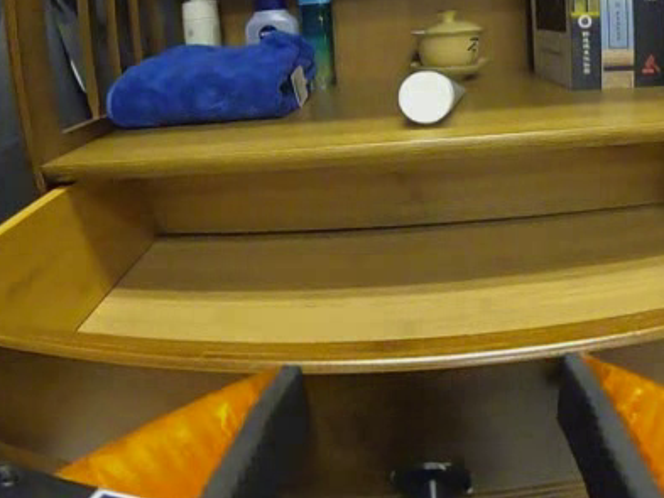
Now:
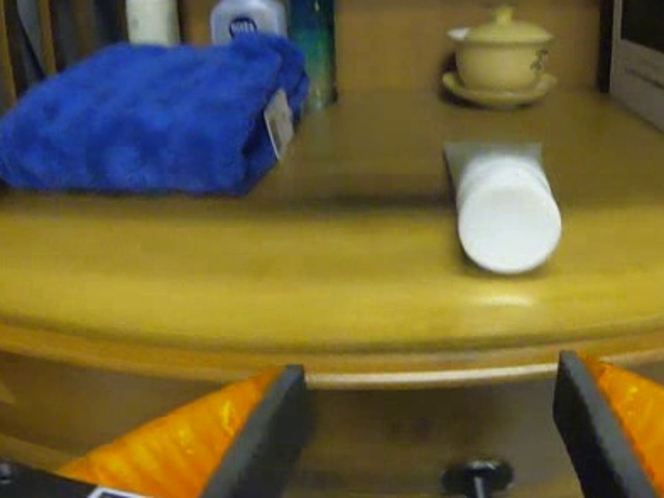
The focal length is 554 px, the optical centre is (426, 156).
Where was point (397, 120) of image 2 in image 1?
[379, 97]
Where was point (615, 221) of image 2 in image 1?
[503, 111]
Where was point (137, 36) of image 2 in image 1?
[193, 41]
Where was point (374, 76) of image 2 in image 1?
[361, 69]
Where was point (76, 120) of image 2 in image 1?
[171, 78]
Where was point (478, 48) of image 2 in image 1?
[431, 38]
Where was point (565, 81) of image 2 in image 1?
[500, 62]
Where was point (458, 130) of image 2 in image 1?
hidden
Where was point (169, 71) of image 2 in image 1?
[225, 55]
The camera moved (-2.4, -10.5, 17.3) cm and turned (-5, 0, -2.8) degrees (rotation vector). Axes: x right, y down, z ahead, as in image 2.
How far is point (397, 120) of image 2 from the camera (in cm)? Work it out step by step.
Same point in image 1: (379, 97)
Lens distortion: too large to triangulate
Depth by eye ≈ 40.0 cm
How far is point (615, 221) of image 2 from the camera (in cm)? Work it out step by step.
Same point in image 1: (503, 111)
Lens distortion: too large to triangulate
Depth by eye ≈ 23.6 cm
